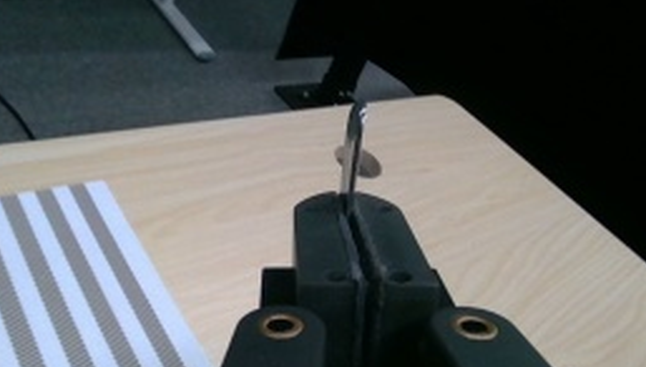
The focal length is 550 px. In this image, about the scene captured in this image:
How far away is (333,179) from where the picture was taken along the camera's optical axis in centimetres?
50.3

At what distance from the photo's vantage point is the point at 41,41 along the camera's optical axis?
166.6cm

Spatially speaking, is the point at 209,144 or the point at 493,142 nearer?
the point at 209,144

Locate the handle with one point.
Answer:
(353, 159)

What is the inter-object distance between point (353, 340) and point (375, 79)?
2059 millimetres

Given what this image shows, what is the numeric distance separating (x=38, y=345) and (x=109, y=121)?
1.310 metres

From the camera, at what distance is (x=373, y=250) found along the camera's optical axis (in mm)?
88

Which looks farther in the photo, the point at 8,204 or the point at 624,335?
the point at 624,335

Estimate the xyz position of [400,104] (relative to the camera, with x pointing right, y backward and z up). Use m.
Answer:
(0.093, -0.669, 0.095)

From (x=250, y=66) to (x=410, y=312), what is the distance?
200.0cm

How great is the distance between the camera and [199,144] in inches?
18.43

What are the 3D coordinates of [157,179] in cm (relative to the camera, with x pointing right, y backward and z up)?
(-12.9, -41.7, 0.3)

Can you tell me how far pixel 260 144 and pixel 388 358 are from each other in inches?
16.95

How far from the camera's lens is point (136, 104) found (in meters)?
1.594

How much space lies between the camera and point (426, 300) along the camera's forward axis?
79mm

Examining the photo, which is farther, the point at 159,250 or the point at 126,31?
the point at 126,31

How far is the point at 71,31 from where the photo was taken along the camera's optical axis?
5.797 feet

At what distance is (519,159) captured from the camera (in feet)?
2.216
